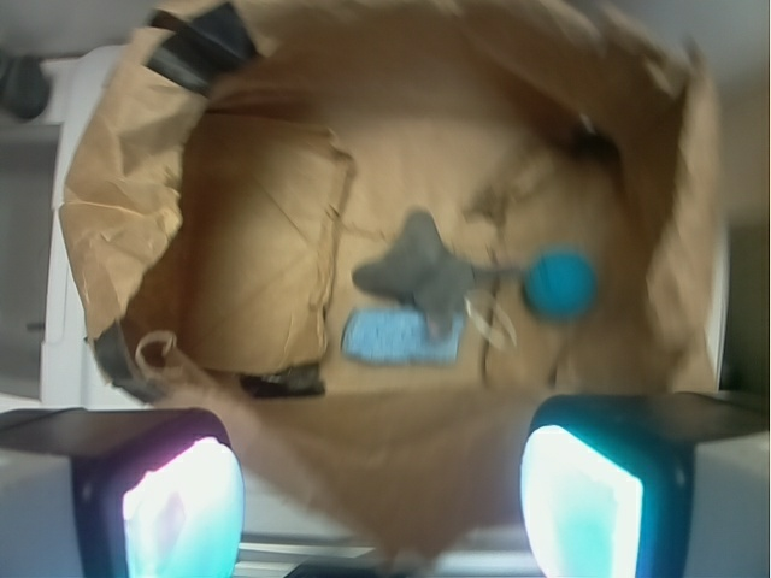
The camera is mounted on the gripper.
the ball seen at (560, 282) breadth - 1.6 inches
